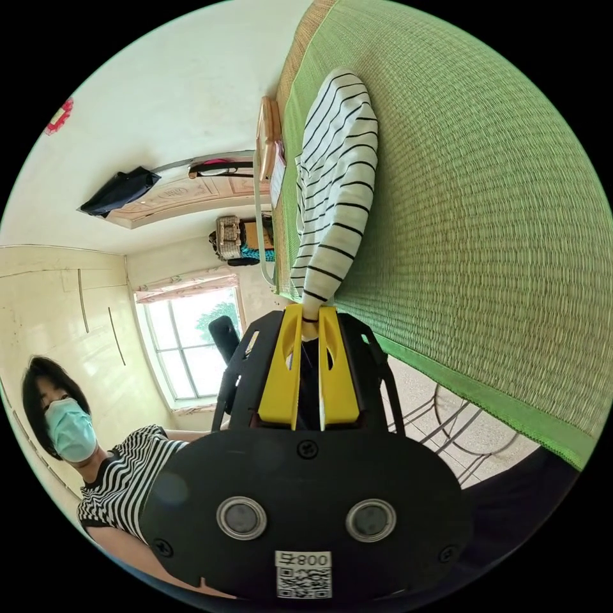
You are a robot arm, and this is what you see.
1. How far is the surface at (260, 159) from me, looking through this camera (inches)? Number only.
33.6
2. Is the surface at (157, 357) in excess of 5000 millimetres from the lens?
no
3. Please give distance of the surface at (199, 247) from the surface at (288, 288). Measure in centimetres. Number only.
289.4
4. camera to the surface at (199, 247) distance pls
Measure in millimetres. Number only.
2752
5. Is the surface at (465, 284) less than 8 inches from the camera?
yes
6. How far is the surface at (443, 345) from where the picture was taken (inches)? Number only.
5.1
